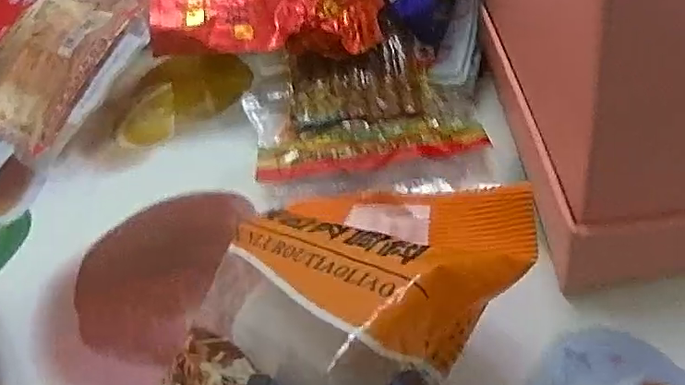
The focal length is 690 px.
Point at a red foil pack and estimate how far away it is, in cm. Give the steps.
Location: (300, 2)
Endpoints: (151, 2), (383, 6)
Size in pixels = sqrt((383 - 151)**2 + (6 - 2)**2) = 232 px
Physical size ~ 10.4 cm
Distance from the camera = focal length * physical size / size in pixels = 690 * 10.4 / 232 = 30.9 cm
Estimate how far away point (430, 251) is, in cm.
14.9
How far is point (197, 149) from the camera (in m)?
0.31
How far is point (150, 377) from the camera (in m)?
0.23
